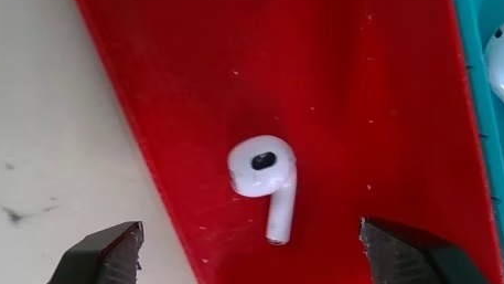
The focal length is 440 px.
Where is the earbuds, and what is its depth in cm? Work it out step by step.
Position in the image: (265, 179)
Edge pixels: (256, 137), (279, 244)
Apparent span = √((279 − 256)² + (244 − 137)²) = 109 px
Physical span ≈ 3.8 cm
Distance = focal length × physical span ÷ apparent span = 440 × 3.8 ÷ 109 = 15.3 cm
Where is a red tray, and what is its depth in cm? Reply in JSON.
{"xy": [346, 130], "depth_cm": 15.9}
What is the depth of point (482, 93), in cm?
13.3
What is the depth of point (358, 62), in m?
0.15
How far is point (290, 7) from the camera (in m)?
0.15
